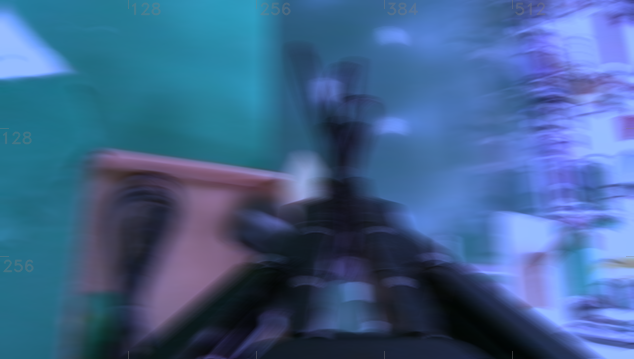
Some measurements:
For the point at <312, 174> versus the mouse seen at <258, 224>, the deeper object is the point at <312, 174>.
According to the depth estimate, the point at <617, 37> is 345 cm from the camera.
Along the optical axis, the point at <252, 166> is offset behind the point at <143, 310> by 11 cm.
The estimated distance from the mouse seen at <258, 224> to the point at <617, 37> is 477 cm.
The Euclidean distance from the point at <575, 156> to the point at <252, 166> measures 439 cm.
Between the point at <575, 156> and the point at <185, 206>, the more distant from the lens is the point at <575, 156>.
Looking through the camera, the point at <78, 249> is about 26 cm away.
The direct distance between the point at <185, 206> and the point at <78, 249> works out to 10 cm.
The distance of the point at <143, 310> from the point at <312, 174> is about 27 cm.
